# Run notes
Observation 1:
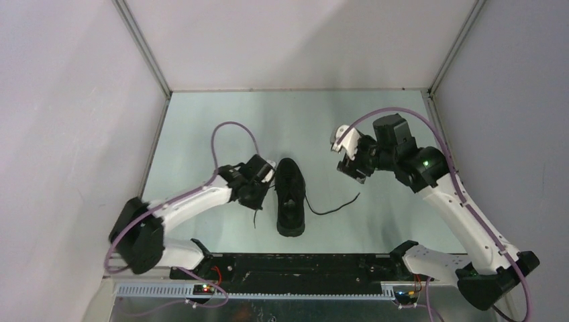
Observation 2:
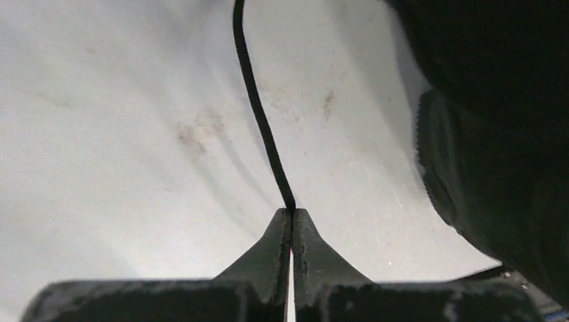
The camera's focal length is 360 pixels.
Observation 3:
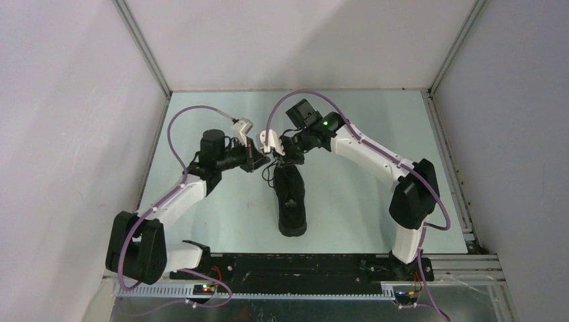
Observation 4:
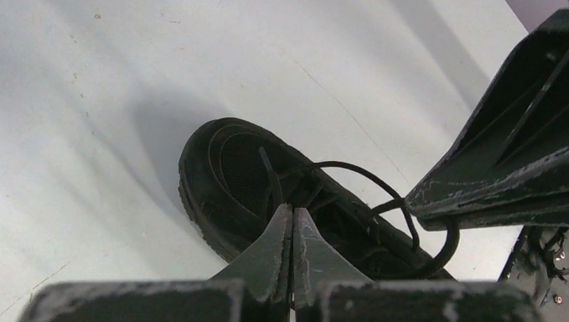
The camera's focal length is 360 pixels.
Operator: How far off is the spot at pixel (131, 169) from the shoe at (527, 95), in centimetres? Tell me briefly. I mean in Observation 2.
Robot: Around 17.7 cm.
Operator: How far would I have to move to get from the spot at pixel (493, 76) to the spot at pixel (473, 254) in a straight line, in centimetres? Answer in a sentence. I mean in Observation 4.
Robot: That's roughly 27.6 cm.
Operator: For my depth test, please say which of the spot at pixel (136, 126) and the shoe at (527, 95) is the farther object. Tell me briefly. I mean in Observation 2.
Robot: the spot at pixel (136, 126)
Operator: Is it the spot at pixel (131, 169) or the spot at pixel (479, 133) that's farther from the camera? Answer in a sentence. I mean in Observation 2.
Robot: The spot at pixel (131, 169), it's more distant.
